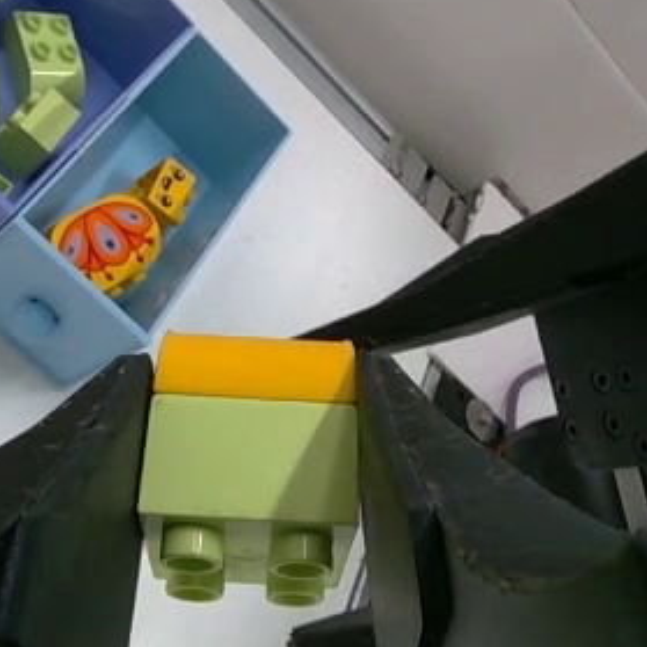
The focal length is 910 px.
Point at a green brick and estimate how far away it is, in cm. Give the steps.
Location: (42, 52)
Edges: (10, 59), (82, 59)
Size in pixels = 82 - 10 = 72 px
Real size ≈ 3.5 cm
Depth = focal length · real size / size in pixels = 910 · 3.5 / 72 = 44.2 cm
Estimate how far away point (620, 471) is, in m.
0.206
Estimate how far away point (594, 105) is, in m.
0.665
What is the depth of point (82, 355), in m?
0.398
